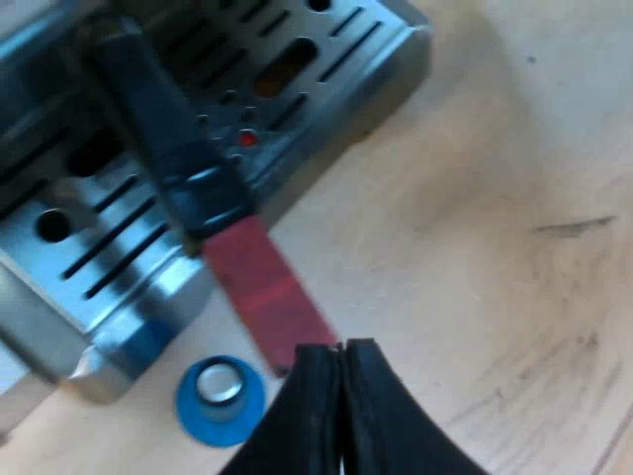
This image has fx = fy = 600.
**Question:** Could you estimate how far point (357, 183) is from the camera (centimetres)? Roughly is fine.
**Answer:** 41 cm

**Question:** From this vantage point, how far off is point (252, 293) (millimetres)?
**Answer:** 173 mm

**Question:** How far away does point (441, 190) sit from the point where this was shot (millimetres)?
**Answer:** 420 mm

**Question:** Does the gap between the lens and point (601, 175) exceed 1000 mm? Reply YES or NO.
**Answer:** NO

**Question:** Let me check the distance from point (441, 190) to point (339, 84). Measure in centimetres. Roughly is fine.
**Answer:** 11 cm

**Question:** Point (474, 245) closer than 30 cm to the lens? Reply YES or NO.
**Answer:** NO

